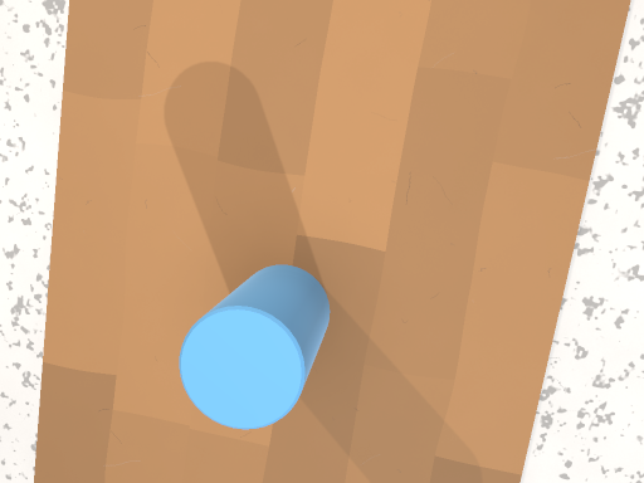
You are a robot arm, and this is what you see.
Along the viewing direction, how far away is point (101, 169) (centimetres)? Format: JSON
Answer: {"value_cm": 25.2}
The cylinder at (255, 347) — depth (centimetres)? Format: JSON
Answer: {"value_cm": 17.9}
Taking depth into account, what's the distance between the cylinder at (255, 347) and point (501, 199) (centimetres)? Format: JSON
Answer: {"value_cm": 12.0}
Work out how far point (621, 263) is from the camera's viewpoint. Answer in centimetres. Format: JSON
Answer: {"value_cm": 23.1}
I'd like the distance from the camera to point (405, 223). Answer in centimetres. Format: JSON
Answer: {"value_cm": 23.9}
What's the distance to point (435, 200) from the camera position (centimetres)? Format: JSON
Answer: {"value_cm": 23.6}
